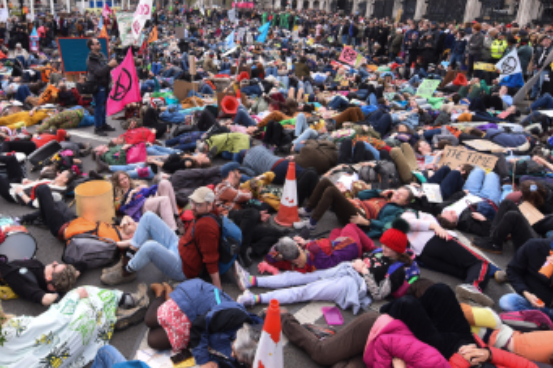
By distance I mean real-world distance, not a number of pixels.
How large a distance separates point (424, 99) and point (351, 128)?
14.4ft

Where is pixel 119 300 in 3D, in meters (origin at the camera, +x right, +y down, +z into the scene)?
(-1.55, 1.12, 4.01)

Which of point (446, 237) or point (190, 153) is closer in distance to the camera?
point (446, 237)

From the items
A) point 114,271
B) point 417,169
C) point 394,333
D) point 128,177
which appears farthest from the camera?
point 417,169

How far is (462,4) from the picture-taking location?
26.5 m

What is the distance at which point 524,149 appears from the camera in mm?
8072

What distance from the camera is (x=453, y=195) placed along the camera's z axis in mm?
6713

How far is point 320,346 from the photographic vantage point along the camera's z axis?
3.84 metres

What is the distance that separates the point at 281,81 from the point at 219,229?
900cm

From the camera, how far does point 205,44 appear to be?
21611mm

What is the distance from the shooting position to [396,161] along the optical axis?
24.3 feet

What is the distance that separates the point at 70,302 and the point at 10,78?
39.7 feet

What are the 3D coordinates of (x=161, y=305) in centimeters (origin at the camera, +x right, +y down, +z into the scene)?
(-105, 108, 376)

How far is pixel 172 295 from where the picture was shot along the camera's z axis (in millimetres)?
3764

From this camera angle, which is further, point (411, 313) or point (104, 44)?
point (104, 44)

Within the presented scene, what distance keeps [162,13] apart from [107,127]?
37285mm

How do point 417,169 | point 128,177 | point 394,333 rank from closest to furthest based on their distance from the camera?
point 394,333 → point 128,177 → point 417,169

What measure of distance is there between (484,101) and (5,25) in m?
22.7

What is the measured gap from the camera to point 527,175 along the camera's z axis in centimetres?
703

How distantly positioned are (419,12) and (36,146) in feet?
93.0

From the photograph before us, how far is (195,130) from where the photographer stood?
875 cm

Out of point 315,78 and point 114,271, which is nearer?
point 114,271

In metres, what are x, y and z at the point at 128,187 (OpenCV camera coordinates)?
(-2.19, 0.04, 5.91)
